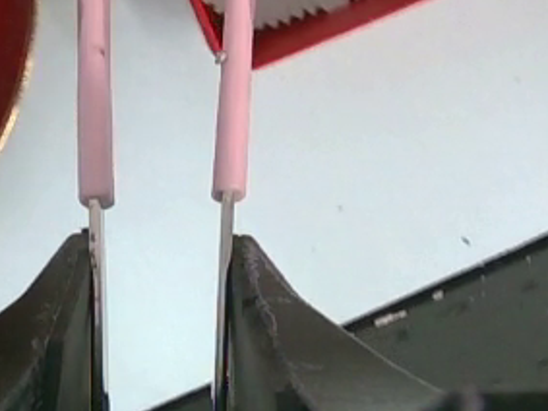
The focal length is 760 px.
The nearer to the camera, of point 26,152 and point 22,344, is point 22,344.
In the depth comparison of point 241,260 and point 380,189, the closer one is point 241,260.
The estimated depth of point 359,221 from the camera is 35.1 cm.
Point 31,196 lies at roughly 32.3 cm from the camera.
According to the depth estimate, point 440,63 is 32.3 cm from the camera.
